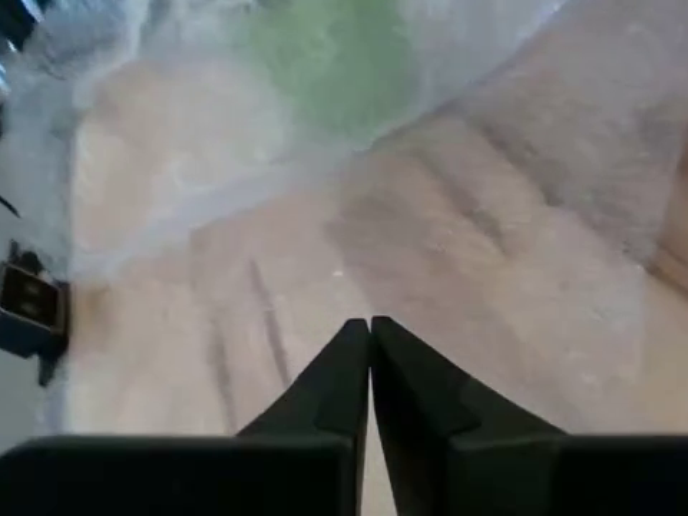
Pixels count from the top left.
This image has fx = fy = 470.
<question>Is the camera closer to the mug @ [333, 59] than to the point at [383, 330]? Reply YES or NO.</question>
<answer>NO</answer>
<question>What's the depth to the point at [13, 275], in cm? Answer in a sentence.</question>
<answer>The distance between the lens and the point at [13, 275] is 28.7 centimetres.</answer>
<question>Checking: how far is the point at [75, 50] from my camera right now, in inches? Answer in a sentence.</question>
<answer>Along the camera's viewing axis, the point at [75, 50] is 22.3 inches out.</answer>
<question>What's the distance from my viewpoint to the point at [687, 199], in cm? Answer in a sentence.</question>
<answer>In this image, the depth of the point at [687, 199] is roughly 18.2 centimetres.</answer>
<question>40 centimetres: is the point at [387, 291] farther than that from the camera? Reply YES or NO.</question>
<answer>NO</answer>
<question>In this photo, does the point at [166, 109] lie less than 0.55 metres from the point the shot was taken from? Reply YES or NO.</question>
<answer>YES</answer>
